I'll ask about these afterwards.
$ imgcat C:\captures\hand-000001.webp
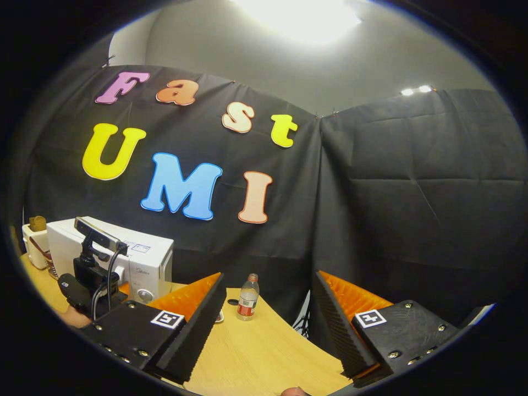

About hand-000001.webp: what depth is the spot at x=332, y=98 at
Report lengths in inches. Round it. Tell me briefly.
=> Looks like 60 in.
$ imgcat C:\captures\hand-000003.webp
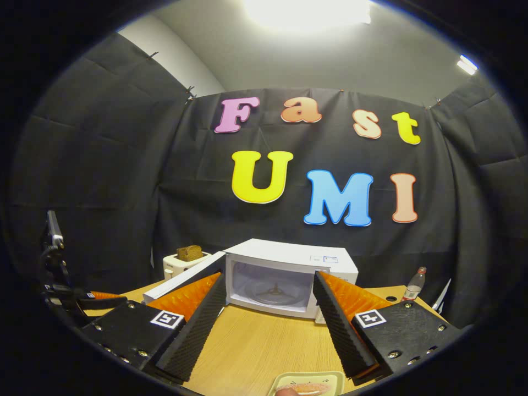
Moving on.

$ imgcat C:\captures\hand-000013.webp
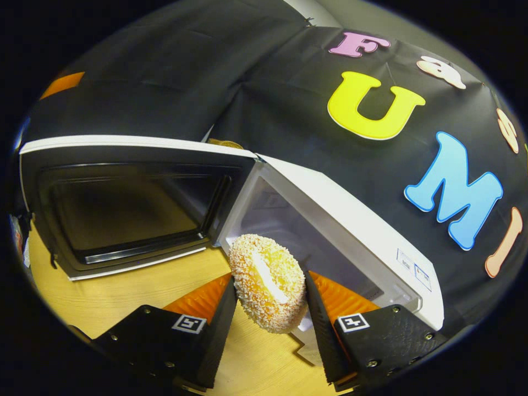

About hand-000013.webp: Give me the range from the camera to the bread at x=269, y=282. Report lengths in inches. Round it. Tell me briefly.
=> 4 in or so.
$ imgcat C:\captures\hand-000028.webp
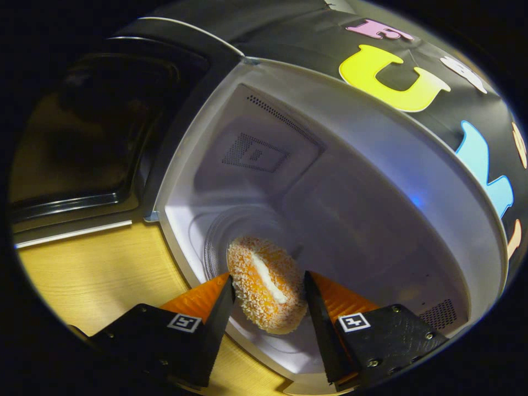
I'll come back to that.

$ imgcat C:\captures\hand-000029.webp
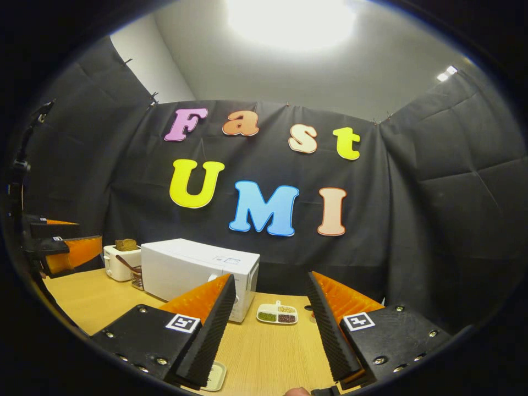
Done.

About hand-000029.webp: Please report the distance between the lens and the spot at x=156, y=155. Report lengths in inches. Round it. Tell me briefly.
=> About 40 in.
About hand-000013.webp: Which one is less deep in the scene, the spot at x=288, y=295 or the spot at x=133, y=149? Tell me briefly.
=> The spot at x=288, y=295, by the look of it.
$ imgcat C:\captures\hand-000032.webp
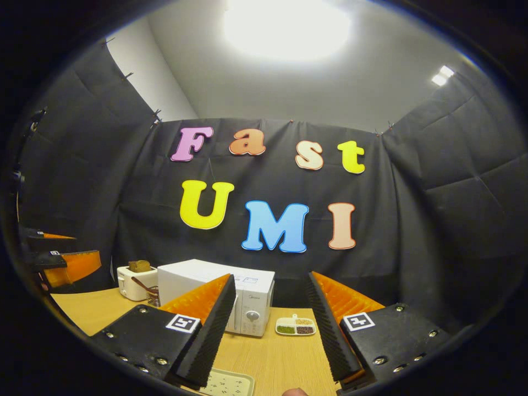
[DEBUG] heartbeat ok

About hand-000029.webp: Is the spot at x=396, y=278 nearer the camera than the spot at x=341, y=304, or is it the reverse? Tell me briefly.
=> That's the spot at x=341, y=304.
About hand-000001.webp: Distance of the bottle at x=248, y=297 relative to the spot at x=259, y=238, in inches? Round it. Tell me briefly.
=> approx 17 in
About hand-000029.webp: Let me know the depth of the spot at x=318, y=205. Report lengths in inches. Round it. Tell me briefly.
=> Around 36 in.
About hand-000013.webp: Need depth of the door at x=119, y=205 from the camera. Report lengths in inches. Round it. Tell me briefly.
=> Maybe 6 in.
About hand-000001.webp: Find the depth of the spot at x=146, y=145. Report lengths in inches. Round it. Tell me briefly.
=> It's roughly 27 in from the lens.
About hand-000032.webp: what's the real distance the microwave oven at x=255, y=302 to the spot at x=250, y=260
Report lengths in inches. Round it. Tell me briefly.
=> My estimate is 17 in.
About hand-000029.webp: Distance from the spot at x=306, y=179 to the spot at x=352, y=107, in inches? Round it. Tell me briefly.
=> Around 81 in.
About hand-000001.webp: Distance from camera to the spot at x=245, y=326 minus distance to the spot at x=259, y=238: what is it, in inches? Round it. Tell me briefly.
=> Around -19 in, I think.
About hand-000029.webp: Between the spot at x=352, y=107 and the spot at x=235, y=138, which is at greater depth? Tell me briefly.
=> The spot at x=352, y=107 is deeper.
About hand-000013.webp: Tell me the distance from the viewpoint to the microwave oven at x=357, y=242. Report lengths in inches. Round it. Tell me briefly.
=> Close to 6 in.
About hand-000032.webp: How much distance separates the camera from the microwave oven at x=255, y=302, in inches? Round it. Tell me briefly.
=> About 17 in.
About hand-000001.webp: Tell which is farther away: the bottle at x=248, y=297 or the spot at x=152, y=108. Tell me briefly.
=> The spot at x=152, y=108 is farther.
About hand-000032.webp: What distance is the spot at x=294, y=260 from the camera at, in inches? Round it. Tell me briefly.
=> 34 in.
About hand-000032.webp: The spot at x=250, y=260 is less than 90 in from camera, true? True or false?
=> true
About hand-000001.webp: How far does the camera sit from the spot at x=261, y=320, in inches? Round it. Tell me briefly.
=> About 19 in from the camera.
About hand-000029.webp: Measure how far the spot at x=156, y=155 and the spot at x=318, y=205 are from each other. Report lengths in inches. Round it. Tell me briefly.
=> Best guess: 43 in.
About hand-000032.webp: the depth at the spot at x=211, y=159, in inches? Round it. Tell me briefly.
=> That's 43 in.
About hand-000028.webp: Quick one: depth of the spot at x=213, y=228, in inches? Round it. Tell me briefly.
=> It's roughly 8 in from the lens.
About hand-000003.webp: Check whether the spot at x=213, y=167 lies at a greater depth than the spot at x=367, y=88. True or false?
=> false
